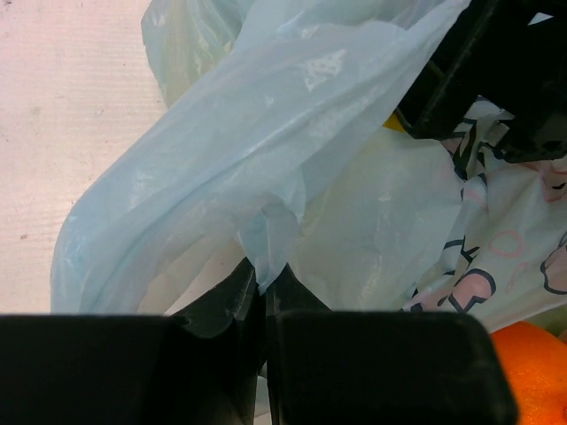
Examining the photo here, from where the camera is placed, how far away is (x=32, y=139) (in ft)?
0.66

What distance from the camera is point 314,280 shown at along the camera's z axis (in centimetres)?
21.4

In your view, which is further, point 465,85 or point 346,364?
point 465,85

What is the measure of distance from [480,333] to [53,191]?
22.6 cm

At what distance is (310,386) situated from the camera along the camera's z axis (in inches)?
1.22

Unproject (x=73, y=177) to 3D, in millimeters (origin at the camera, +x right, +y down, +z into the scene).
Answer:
(-122, -24, 202)

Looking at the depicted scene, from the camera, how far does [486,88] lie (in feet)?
0.40

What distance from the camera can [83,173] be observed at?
0.20 meters

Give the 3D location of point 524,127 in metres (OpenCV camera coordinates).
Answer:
(0.091, -0.034, 0.128)

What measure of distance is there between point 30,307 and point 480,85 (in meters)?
0.24

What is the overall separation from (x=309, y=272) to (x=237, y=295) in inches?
4.88

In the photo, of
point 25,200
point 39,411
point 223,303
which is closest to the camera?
point 39,411

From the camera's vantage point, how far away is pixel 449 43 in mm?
130

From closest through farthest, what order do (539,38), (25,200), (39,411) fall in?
(39,411), (539,38), (25,200)

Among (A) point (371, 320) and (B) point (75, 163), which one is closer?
(A) point (371, 320)

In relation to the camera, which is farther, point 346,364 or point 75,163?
point 75,163

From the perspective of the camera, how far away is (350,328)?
3.5 cm

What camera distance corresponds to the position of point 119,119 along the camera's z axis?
212 millimetres

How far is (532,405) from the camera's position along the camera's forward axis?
0.564 feet

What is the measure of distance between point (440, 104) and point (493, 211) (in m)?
0.14

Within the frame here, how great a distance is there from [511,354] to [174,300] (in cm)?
18.9

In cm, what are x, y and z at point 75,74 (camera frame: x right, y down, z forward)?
(-12.6, -8.8, 21.1)

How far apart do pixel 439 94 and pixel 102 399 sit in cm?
13.1
